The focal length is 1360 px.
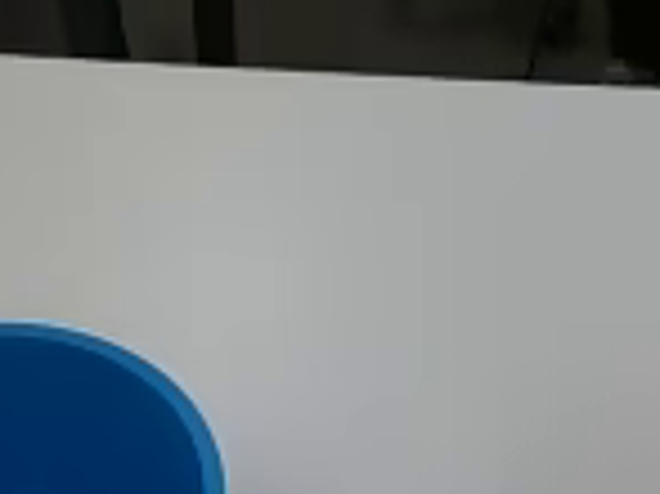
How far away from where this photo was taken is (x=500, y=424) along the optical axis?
569mm

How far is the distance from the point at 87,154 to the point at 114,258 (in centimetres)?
8.8

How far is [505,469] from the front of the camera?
21.61 inches

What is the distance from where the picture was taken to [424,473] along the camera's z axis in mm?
546

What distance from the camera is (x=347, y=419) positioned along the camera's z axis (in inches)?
22.38

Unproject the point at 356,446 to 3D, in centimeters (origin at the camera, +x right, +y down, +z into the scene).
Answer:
(1.1, 8.2, 55.7)

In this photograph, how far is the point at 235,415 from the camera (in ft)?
1.87

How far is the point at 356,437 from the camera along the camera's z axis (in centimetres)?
56.1

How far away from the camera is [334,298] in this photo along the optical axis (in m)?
0.63

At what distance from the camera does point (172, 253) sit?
65.3 cm

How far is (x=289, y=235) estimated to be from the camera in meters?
0.67

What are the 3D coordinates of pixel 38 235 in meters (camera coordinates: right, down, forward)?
(-0.143, -0.006, 0.662)

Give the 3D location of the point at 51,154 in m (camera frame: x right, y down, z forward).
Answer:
(-0.146, -0.049, 0.714)
